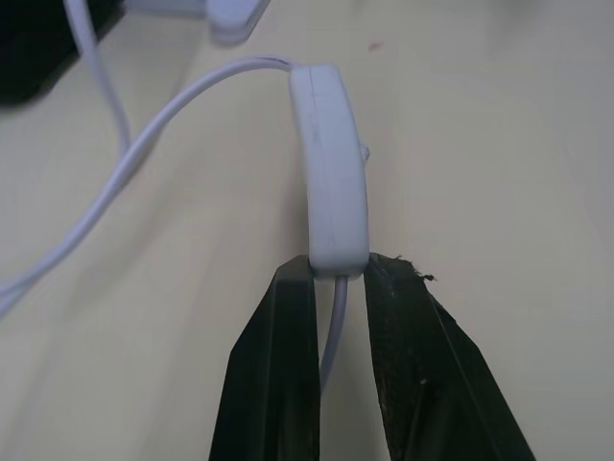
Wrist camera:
Query: Compute the depth of the spot at (23, 118) in camera coordinates.
Result: Roughly 0.216 m.
Query: Distance of the spot at (359, 157) from the lens?
Result: 0.088 m.
Query: What's the depth to the small white oblong inline switch located at (330, 169)?
Result: Maybe 0.086 m.
Query: So how far away from us is the spot at (338, 117) in this picture?
Result: The depth is 0.091 m.
Query: distance from camera to the spot at (58, 81)?
Result: Approximately 0.226 m.
